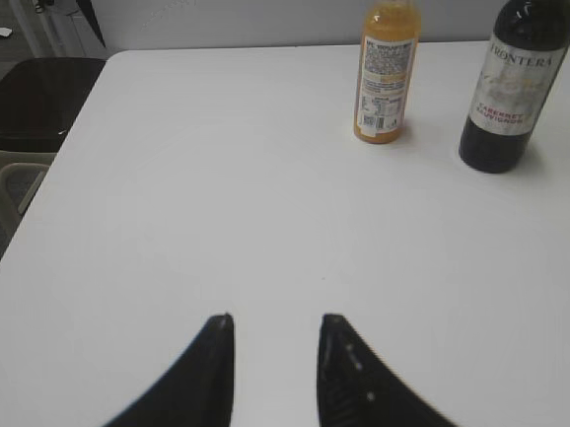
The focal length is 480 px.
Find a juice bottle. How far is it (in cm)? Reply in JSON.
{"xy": [387, 72], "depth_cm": 40.6}
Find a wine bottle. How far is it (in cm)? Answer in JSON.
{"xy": [515, 83], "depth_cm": 36.9}
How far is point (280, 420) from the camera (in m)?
0.30
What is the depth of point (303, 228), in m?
0.40
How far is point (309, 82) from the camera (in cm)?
54.2
